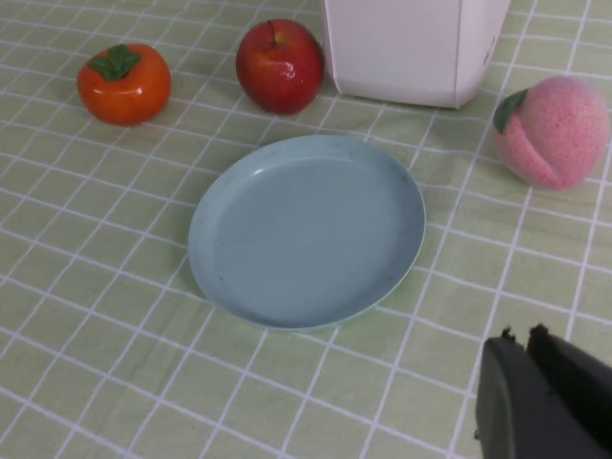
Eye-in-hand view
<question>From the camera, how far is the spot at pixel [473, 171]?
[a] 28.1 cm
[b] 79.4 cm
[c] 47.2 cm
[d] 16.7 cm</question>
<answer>c</answer>
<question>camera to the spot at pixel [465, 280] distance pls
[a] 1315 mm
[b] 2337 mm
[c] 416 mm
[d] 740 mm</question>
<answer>c</answer>
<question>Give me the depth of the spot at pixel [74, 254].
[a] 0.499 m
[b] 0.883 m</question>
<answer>a</answer>
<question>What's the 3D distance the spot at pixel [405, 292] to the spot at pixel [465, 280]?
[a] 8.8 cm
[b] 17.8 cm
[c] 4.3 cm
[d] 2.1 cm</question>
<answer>c</answer>
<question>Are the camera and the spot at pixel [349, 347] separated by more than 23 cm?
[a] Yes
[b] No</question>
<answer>a</answer>
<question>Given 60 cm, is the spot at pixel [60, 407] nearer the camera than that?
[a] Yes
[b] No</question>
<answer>a</answer>
